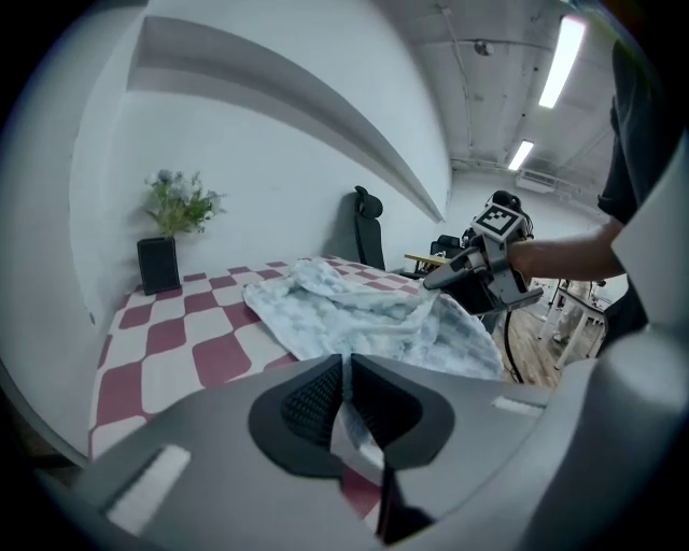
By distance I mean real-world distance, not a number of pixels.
Calculate the distance from the point at <270, 276> to the point at <234, 177>.
~0.370 m.
what's the real distance the point at <383, 370> to the point at <445, 284>
~0.224 m.
How far is the point at <445, 284> from me, looking through this camera?
~0.245 m.
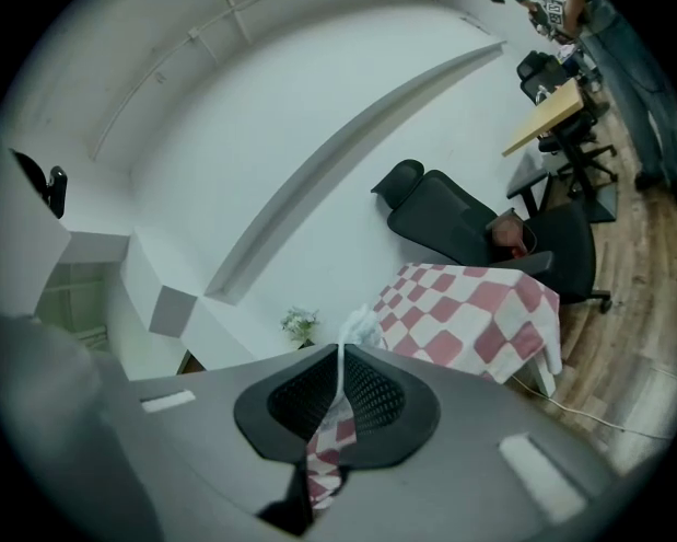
Calculate the distance from the point at <460, 309> to the point at <254, 181>.
~0.978 m.
what's the real distance the point at <257, 150> to the point at <473, 256>
~1.213 m.
How far is the point at <209, 168> from me, looking through this camera?
~0.733 m.
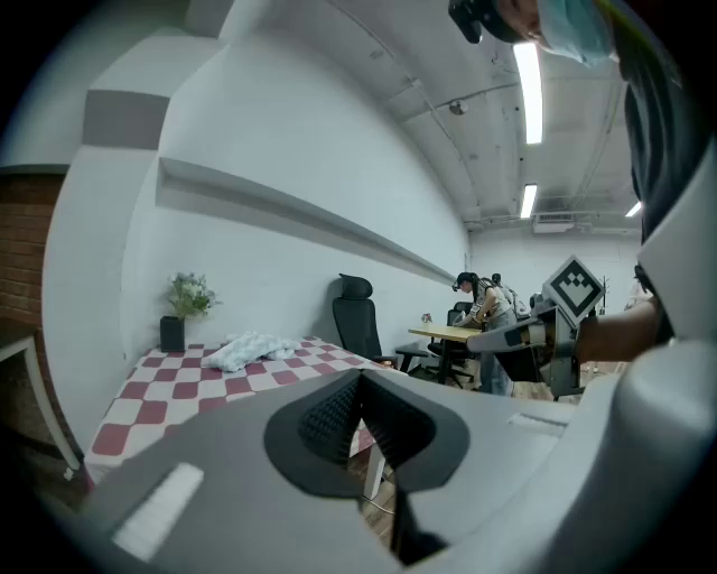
Calculate the distance from the point at <270, 289> to the point at <295, 255>.
~0.245 m.
what's the real distance the point at <486, 155> to the point at <448, 321>
~2.736 m.
How far is the point at <448, 321> from me, looking through this camera?
~2.276 m.
